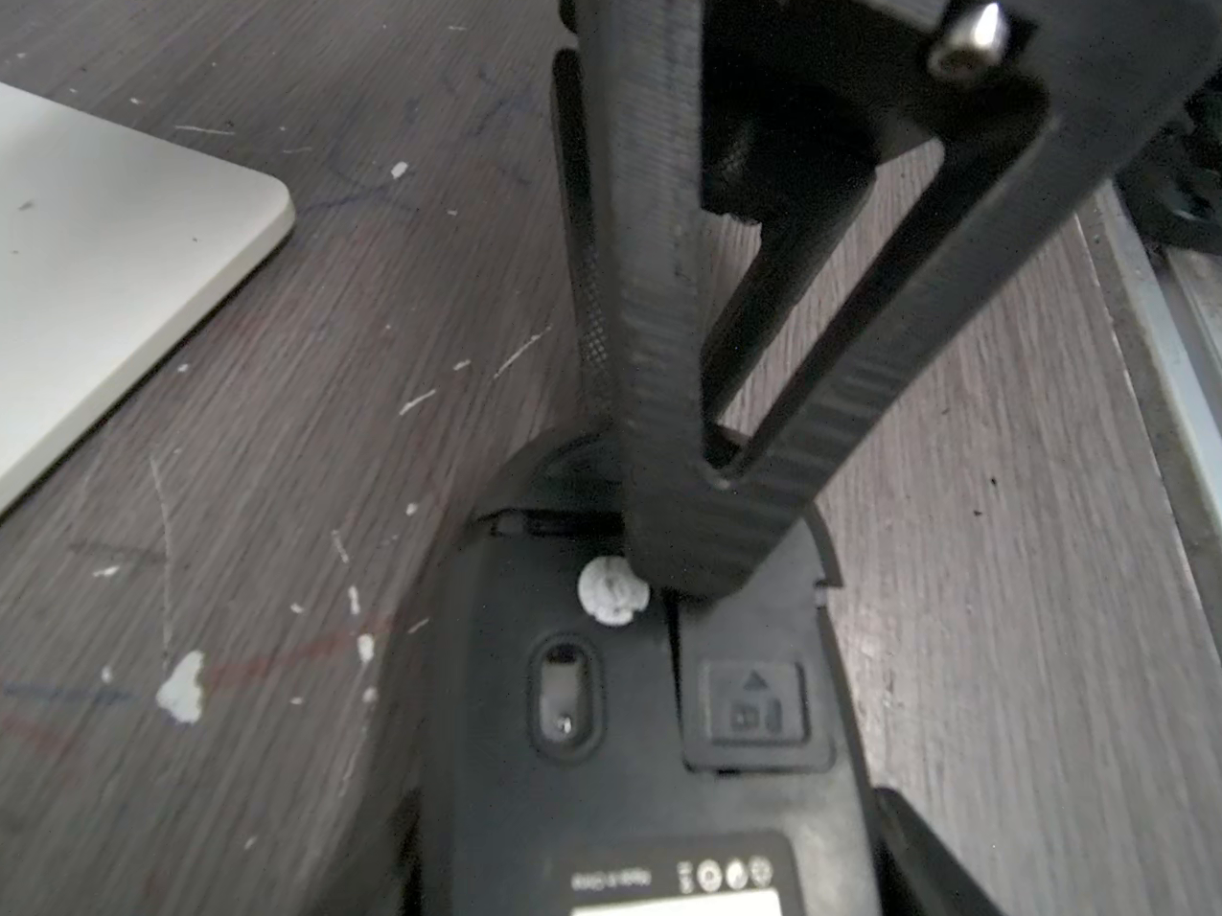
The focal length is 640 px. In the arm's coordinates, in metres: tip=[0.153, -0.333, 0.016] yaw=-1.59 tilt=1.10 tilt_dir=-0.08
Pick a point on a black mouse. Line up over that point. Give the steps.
Black mouse: pixel (629, 710)
Where the gripper would land: (639, 828)
Offset right in the picture: about -0.004 m
Offset up in the picture: about 0.008 m
Picture right, in the arm's axes = (cos(yaw), sin(yaw)) = (cos(-1.59), sin(-1.59)) = (-0.019, -1.000)
Picture up, in the arm's axes = (-sin(yaw), cos(yaw)) = (1.000, -0.019)
Move = offset right * picture right + offset up * picture up = -0.004 * (-0.019, -1.000) + 0.008 * (1.000, -0.019) = (0.008, 0.004) m
Goal = tip + move = (0.153, -0.333) + (0.008, 0.004) = (0.161, -0.329) m
Distance to move = sqrt(0.008^2 + 0.004^2) = 0.009 m
Lined up before moving (within 0.02 m)? 0.009 < 0.02, so yes
